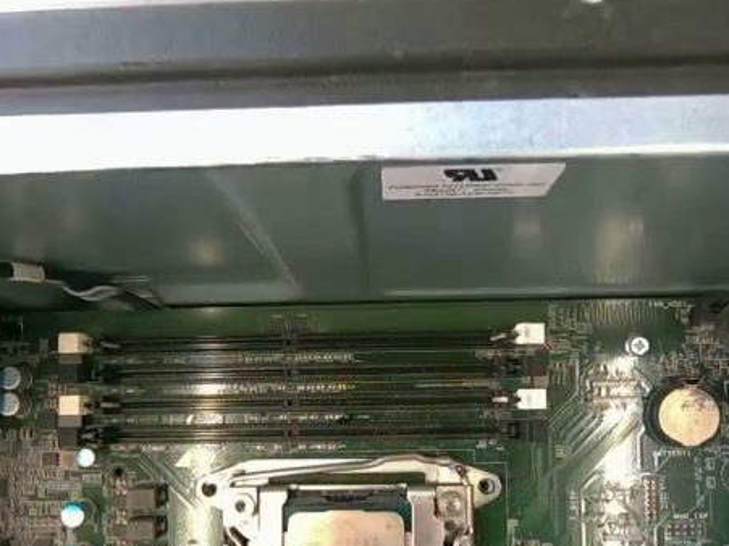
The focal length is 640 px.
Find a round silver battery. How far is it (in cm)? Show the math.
Pixel: (682, 414)
Edge pixels: (644, 414), (721, 414)
Apparent size = 721 - 644 = 77 px
True size ≈ 2.4 cm
Distance = focal length · true size / apparent size = 640 · 2.4 / 77 = 19.9 cm
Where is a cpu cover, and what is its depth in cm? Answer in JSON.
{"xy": [455, 527], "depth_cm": 21.0}
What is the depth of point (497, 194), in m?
0.12
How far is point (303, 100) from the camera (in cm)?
7.2
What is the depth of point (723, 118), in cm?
7.1
